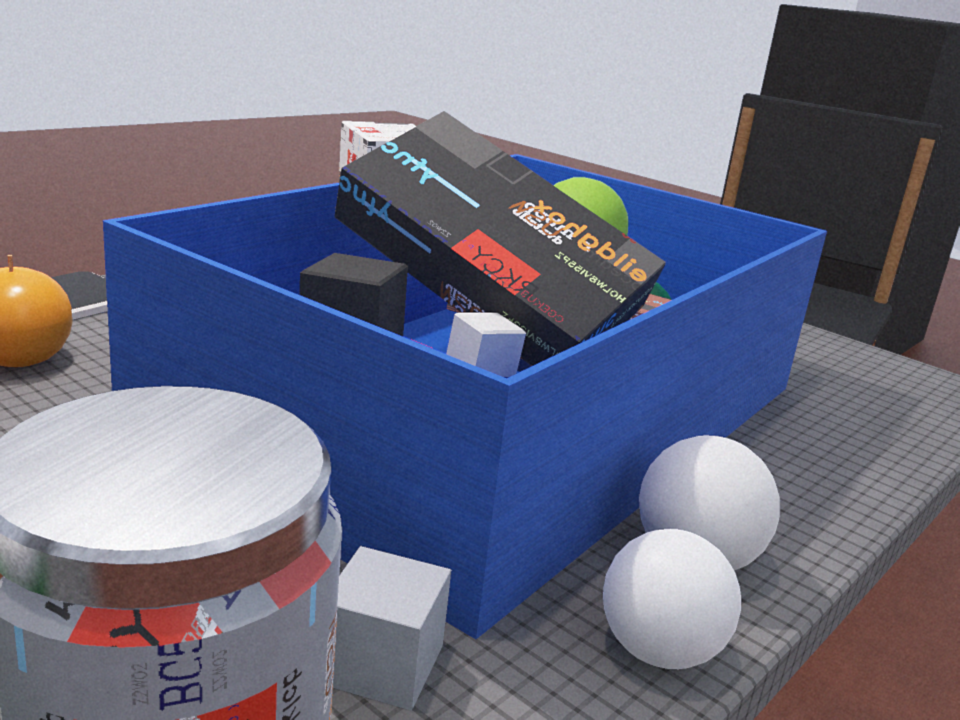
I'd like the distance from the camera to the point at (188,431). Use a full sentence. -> The range from the camera to the point at (188,431) is 23.5 centimeters.
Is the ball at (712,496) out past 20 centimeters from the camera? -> Yes.
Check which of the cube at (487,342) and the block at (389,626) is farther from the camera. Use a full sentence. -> Between the cube at (487,342) and the block at (389,626), the more distant from the lens is the cube.
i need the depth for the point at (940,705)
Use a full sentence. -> The range from the camera to the point at (940,705) is 157.6 centimeters.
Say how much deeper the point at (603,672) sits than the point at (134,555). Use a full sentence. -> Relative to the point at (134,555), the point at (603,672) is further back by 20.1 centimeters.
